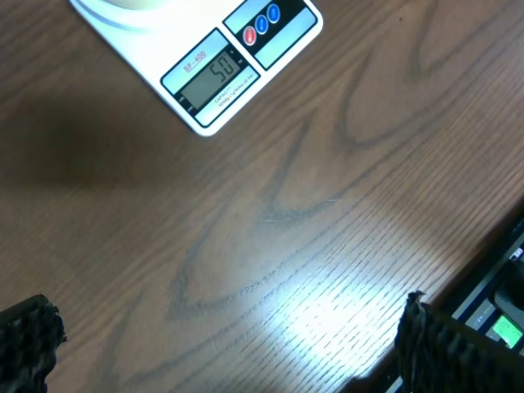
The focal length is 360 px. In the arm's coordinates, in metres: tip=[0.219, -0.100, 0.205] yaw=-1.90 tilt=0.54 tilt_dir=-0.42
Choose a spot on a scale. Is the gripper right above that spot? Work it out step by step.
Scale: at (209, 48)
Spot straight below the gripper: (216, 256)
Offset right in the picture ≈ -0.009 m
Offset up in the picture ≈ 0.174 m
Picture right, in the arm's axes = (cos(yaw), sin(yaw)) = (cos(-1.90), sin(-1.90)) = (-0.323, -0.946)
Picture up, in the arm's axes = (-sin(yaw), cos(yaw)) = (0.946, -0.323)
Move = offset right × picture right + offset up × picture up = -0.009 × (-0.323, -0.946) + 0.174 × (0.946, -0.323) = (0.168, -0.048) m
Target = tip + move = (0.219, -0.100) + (0.168, -0.048) = (0.387, -0.148) m
Length of the move = √(0.168² + (-0.048)²) = 0.175 m
Lined up (within 0.02 m)? 0.175 ≥ 0.02, so no
